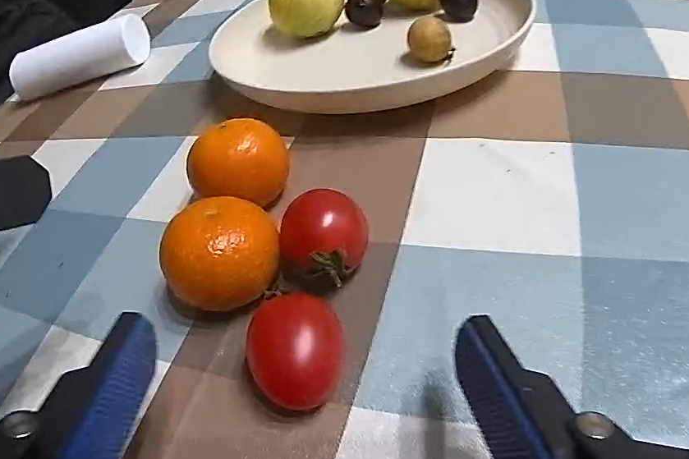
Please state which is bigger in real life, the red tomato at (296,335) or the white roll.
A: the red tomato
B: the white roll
B

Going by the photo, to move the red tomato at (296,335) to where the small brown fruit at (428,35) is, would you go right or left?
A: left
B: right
B

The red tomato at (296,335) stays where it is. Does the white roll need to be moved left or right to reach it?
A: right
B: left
A

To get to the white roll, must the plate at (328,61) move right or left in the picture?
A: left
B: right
A

